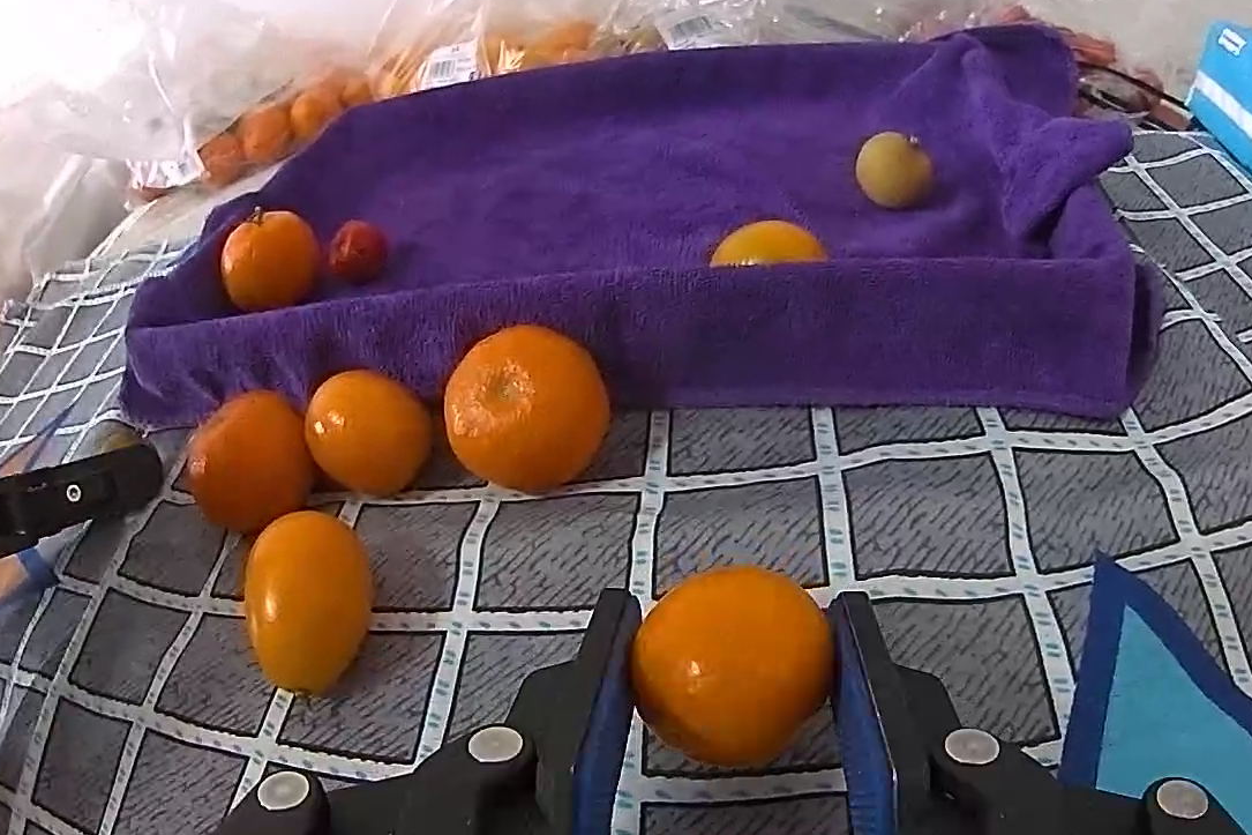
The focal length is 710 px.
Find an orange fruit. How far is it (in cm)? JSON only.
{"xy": [729, 657], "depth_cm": 9.6}
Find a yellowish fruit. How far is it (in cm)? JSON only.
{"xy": [890, 168], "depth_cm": 23.5}
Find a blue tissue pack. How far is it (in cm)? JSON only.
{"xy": [1236, 95], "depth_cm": 24.5}
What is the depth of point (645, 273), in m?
0.169
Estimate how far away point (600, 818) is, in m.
0.075
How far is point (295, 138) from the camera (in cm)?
39.7
